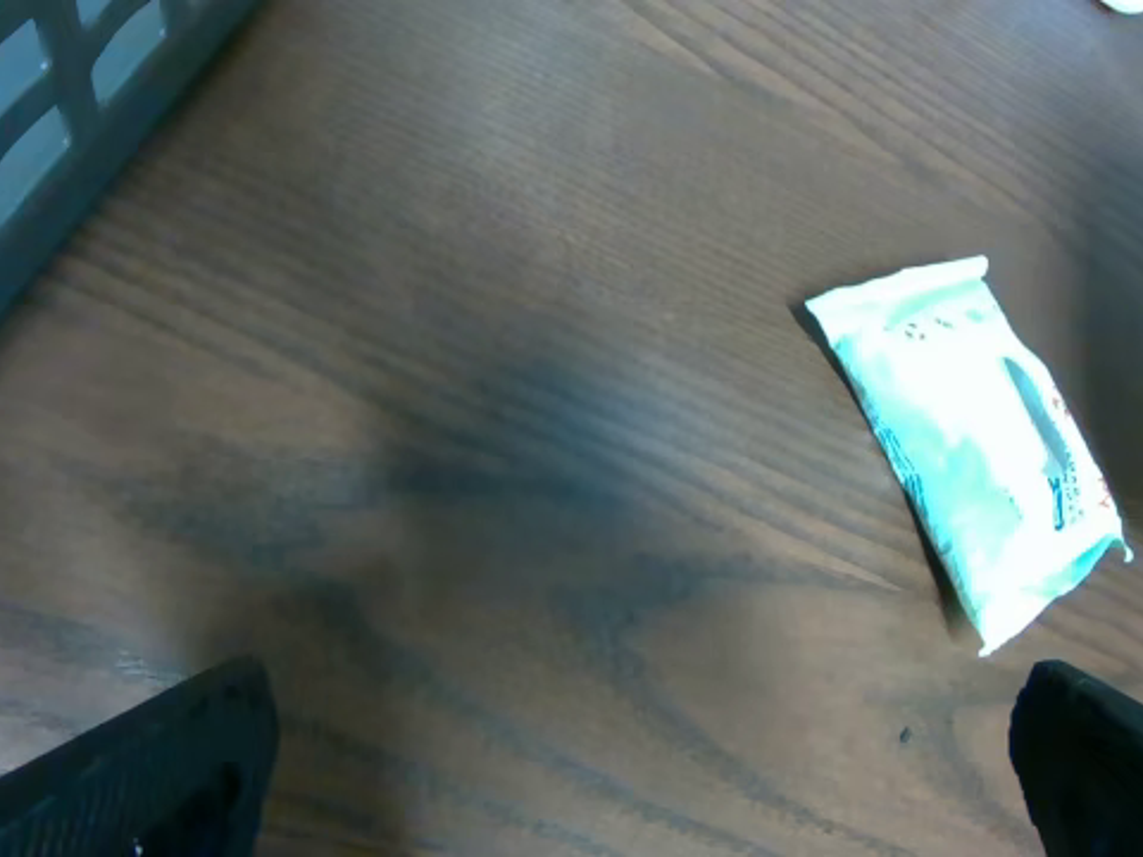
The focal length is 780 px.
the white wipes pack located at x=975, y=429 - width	6.0 centimeters
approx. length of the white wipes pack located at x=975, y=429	11.9 centimeters
